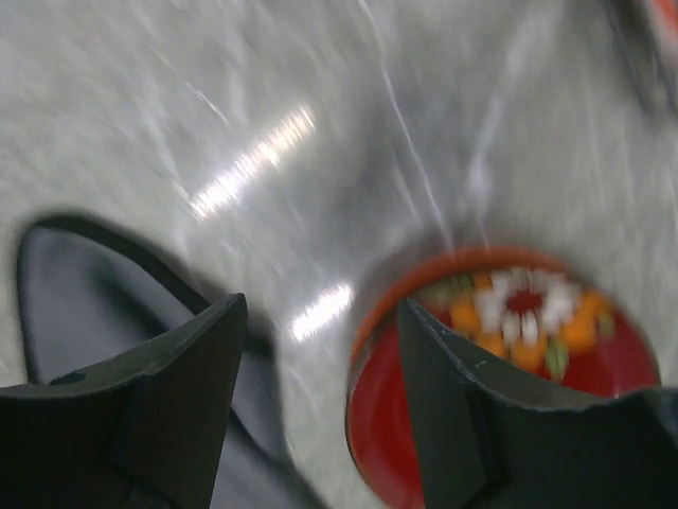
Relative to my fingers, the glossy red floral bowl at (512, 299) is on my right.
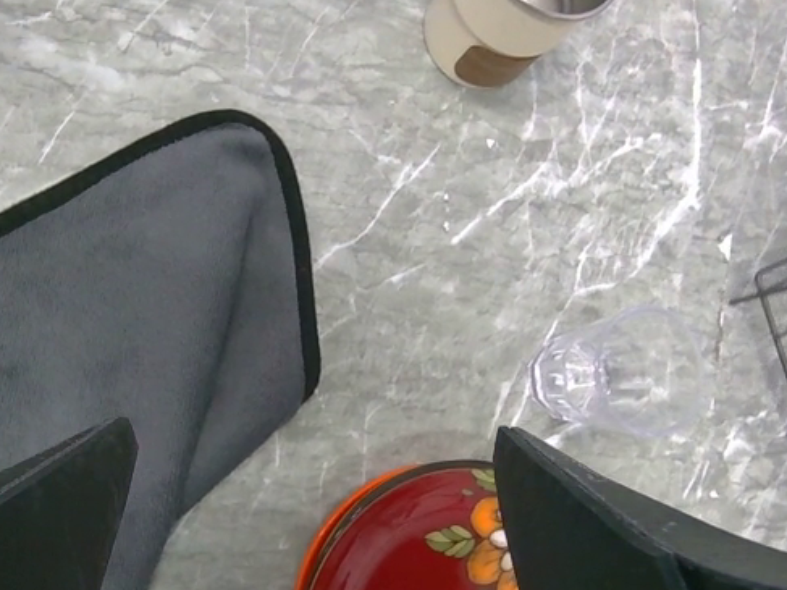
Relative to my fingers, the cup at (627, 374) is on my right.
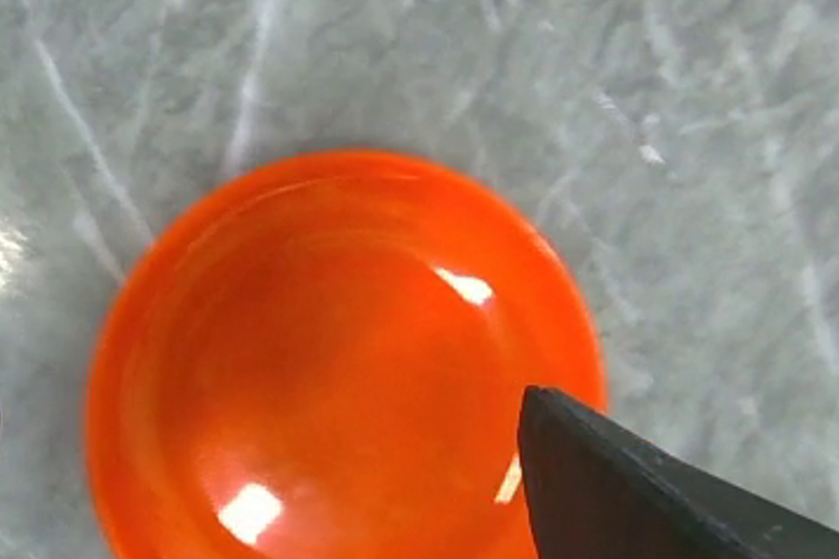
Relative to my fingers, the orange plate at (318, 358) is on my right.
